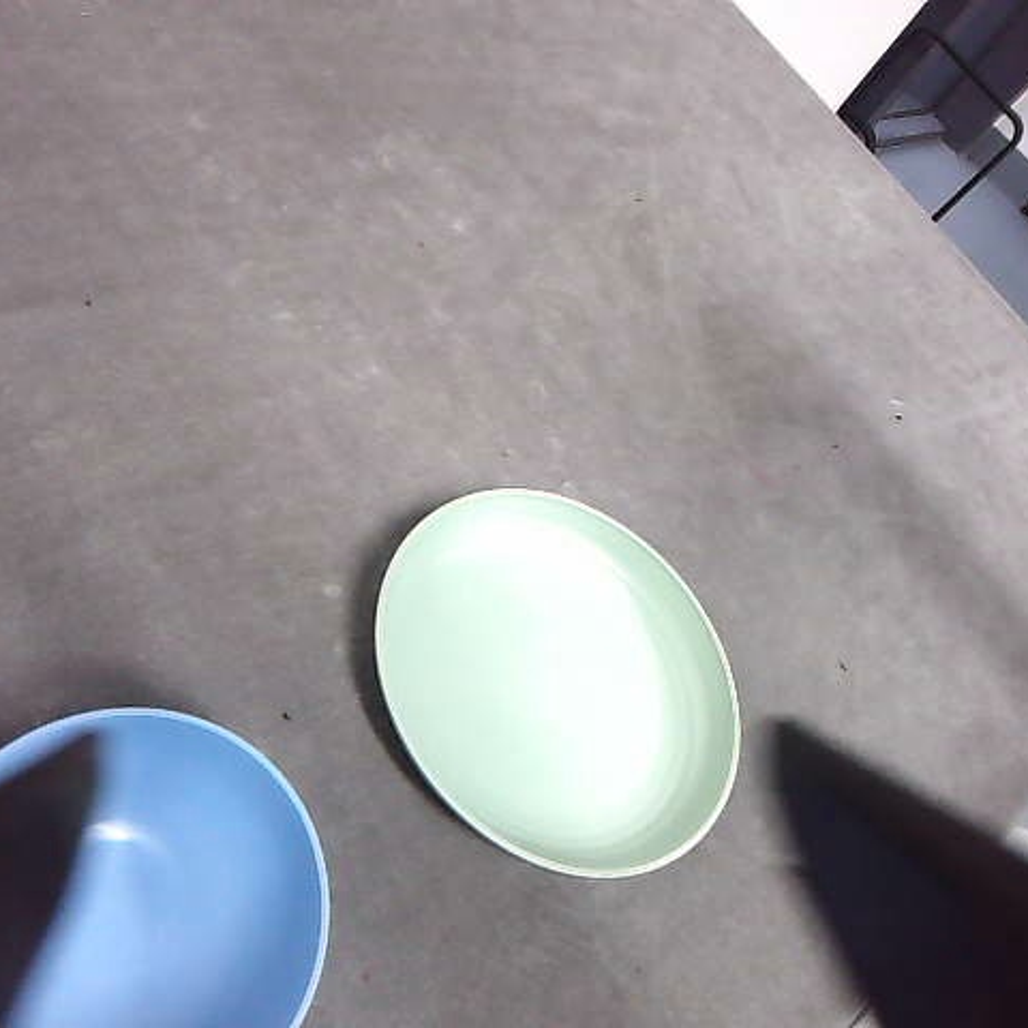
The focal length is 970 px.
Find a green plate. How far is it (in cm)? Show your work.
Position in the image: (555, 664)
Opposite edges: (409, 535), (705, 832)
Size in the image = sqrt((705 - 409)**2 + (832 - 535)**2) = 419 px
Real size ~ 19.8 cm
Depth = focal length * real size / size in the image = 970 * 19.8 / 419 = 45.8 cm
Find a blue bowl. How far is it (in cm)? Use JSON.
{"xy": [193, 911], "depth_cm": 36.7}
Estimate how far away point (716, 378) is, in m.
0.69
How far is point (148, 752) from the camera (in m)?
0.36
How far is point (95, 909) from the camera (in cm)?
35.8
